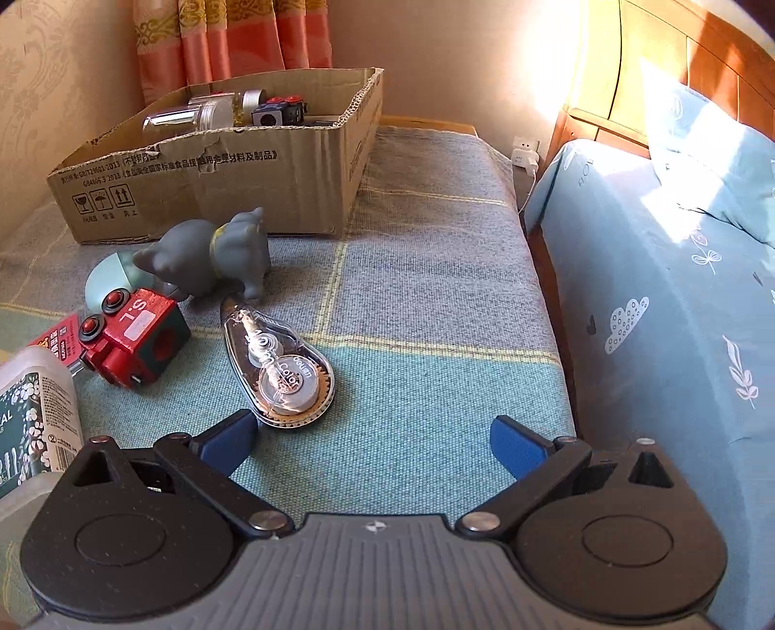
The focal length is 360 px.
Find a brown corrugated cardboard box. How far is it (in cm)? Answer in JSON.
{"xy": [119, 189], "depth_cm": 19.7}
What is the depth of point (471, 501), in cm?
13.4
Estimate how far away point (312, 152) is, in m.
0.181
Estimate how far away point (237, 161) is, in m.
0.185
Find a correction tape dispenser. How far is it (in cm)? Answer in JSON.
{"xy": [286, 379], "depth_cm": 14.8}
